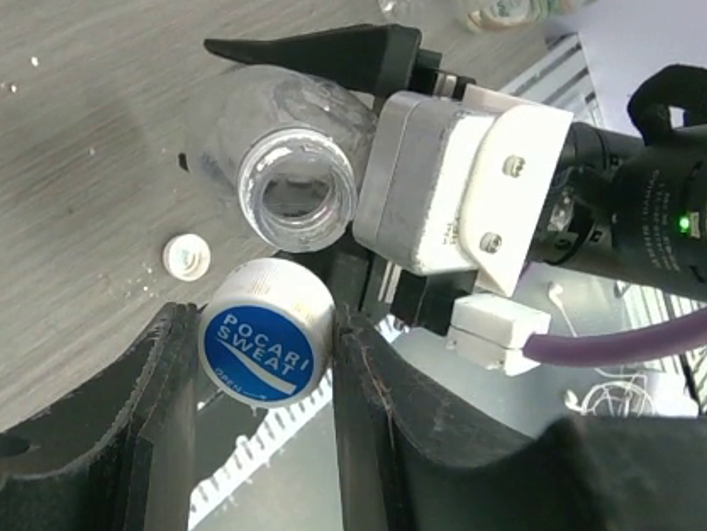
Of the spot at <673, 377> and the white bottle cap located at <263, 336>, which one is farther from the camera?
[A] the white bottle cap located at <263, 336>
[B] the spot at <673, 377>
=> [B]
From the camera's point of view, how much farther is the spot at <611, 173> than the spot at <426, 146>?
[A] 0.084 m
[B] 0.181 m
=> [A]
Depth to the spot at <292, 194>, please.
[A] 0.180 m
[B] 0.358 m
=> [A]
